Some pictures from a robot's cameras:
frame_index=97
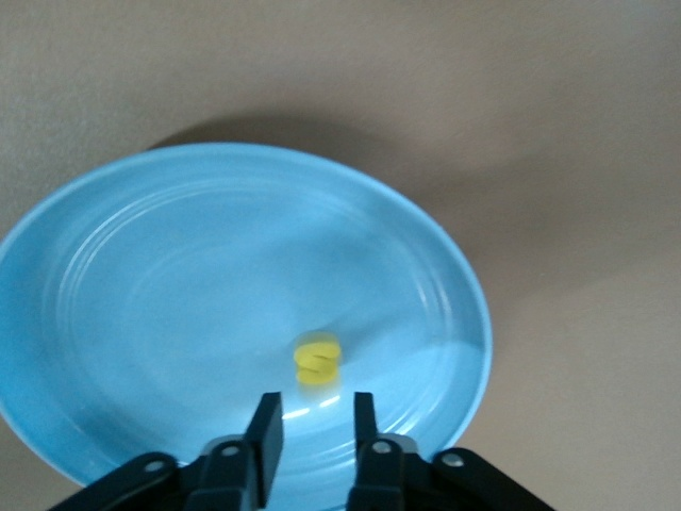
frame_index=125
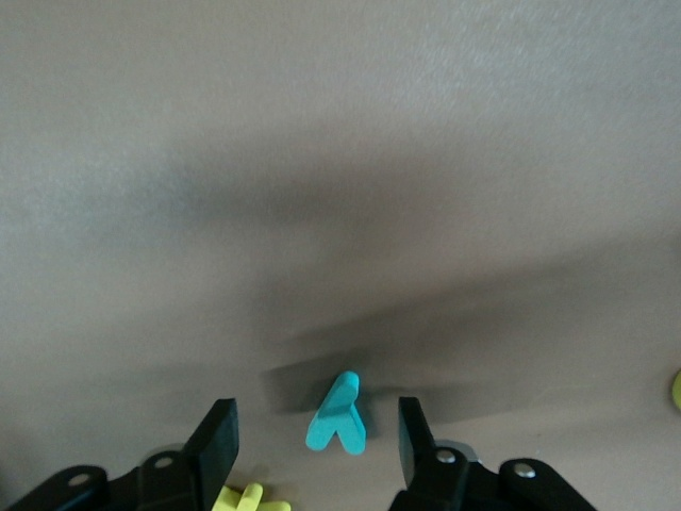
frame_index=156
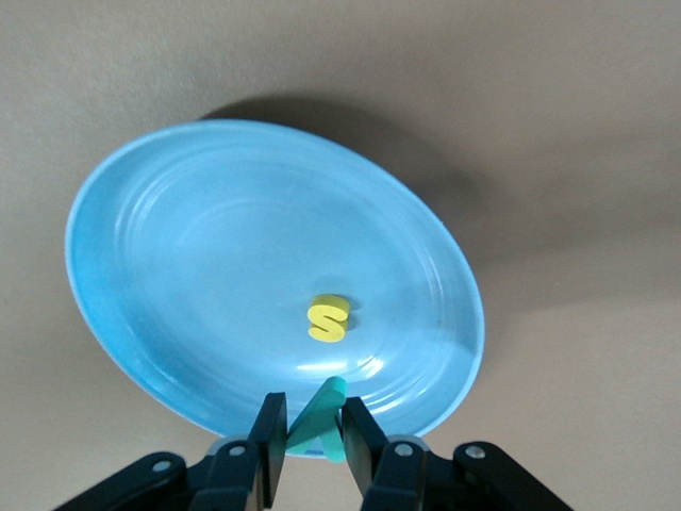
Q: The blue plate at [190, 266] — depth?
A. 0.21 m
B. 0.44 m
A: A
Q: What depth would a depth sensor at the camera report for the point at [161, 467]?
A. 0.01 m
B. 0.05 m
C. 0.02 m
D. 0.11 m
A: D
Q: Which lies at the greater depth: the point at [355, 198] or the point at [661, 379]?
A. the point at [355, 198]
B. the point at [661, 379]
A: B
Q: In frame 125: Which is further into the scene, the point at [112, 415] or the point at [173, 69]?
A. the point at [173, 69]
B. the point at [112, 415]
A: B
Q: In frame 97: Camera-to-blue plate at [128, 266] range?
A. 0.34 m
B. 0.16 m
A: B
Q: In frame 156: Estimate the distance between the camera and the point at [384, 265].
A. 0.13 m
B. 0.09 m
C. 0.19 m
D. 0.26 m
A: C
